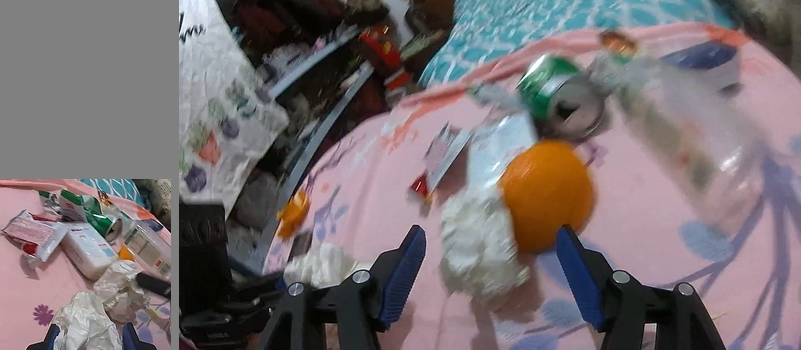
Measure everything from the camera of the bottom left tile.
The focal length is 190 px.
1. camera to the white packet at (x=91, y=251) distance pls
approx. 0.256 meters
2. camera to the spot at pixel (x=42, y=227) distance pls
approx. 0.252 meters
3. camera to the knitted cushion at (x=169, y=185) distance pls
approx. 0.723 meters
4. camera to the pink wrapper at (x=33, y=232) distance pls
approx. 0.246 meters
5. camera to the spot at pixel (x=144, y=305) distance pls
approx. 0.214 meters
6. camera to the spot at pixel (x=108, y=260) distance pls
approx. 0.263 meters
